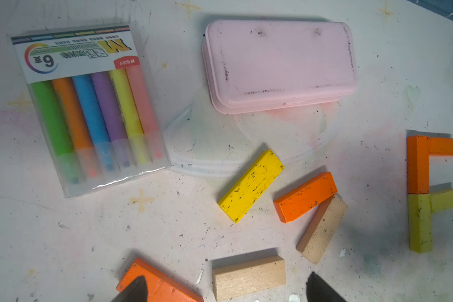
Operator: If you want to line up with the pink case at column 276, row 64, is it a left or a right move?
Robot: right
Operator: If you want to line up with the orange bar at column 416, row 142, is it a left or a right move?
Robot: right
Operator: If you want to line up with the orange block at column 173, row 300, is it a left or a right move?
Robot: left
Operator: Determine the axial distance between the fingertips and the orange bar at column 416, row 142. Give it in m.
Robot: 0.223 m
Operator: The pink case at column 276, row 64: still ahead of the fingertips after they advance 0.4 m in the direction they face?
Robot: no
